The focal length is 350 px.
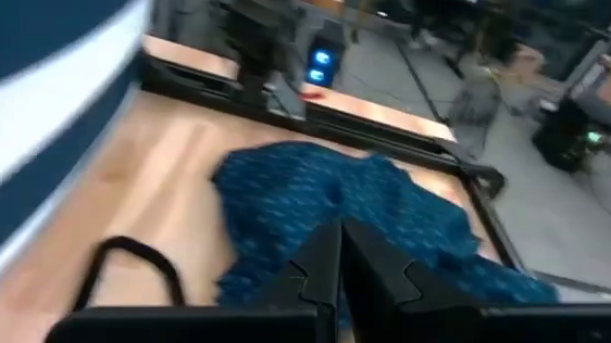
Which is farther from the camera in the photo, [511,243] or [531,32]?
[531,32]

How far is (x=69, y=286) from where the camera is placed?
0.28 m

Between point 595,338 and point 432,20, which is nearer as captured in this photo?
point 595,338

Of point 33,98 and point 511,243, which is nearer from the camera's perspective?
point 33,98

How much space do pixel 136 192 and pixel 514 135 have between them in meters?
3.43

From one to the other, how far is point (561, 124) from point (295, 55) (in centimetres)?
319.2

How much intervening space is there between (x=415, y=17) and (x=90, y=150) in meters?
4.26

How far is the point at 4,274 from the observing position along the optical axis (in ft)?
0.87

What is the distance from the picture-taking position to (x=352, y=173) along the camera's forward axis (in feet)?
1.28

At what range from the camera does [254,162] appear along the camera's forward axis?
39.9 cm

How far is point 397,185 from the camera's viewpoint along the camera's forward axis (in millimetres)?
385

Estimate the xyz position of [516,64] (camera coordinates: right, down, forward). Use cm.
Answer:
(256.8, -130.0, 423.5)

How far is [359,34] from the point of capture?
12.976 ft

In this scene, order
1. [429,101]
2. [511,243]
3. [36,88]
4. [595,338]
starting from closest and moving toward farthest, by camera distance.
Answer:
[595,338]
[36,88]
[511,243]
[429,101]

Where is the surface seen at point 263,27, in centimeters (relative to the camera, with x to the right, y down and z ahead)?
(-5.2, -17.9, 44.6)

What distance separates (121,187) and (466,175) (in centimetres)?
49.5

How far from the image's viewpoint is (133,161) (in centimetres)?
39.9

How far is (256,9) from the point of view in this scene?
440 mm

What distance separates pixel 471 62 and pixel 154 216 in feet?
15.30

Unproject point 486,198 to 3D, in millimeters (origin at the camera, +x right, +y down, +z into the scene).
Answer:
(278, 41, 536)

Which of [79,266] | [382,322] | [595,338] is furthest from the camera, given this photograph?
[79,266]

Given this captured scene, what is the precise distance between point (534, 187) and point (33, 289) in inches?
113.79

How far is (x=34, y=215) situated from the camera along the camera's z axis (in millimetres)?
277
